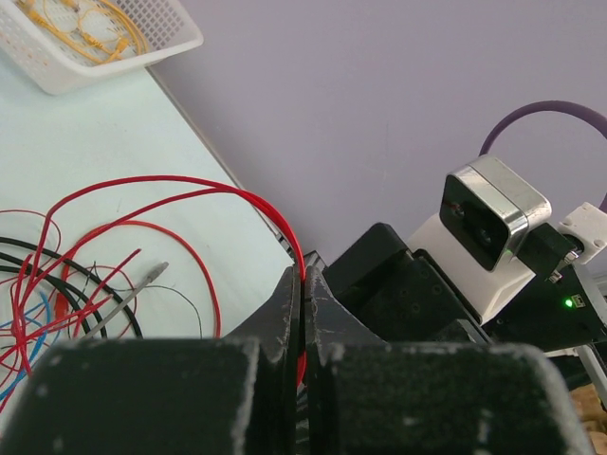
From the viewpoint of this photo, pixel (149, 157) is 0.62 meters away.
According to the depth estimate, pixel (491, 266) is 0.19 meters from the camera.
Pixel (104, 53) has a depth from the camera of 0.63 meters.
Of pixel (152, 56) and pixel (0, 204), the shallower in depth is pixel (0, 204).
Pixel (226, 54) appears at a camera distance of 0.73 meters.
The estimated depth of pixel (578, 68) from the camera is 0.55 meters.
